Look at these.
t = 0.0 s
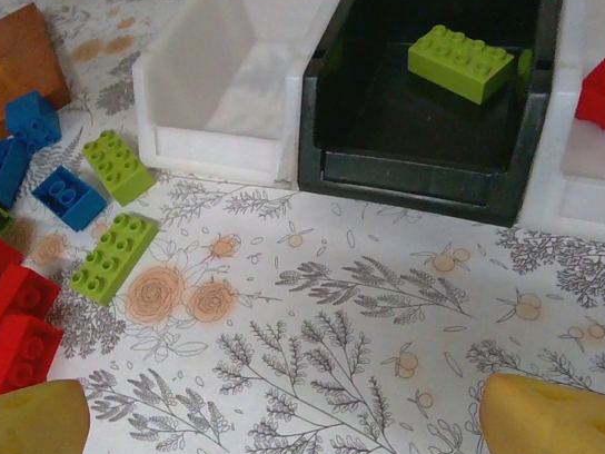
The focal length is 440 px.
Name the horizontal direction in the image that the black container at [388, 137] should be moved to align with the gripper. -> Left
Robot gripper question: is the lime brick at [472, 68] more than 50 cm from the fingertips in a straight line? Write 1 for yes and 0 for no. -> 0
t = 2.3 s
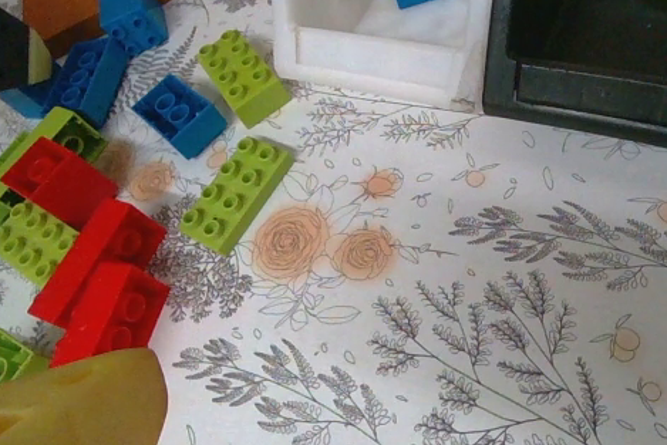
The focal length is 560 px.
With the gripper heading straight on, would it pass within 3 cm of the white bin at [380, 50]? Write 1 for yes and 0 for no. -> 1
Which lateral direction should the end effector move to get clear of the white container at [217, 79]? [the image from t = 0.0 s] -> Right
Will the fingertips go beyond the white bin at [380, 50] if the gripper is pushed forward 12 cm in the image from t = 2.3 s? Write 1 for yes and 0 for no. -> 0
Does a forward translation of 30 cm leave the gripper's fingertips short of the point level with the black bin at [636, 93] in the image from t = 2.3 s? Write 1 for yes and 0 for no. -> 0
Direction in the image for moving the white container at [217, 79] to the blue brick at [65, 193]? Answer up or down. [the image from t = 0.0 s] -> Down
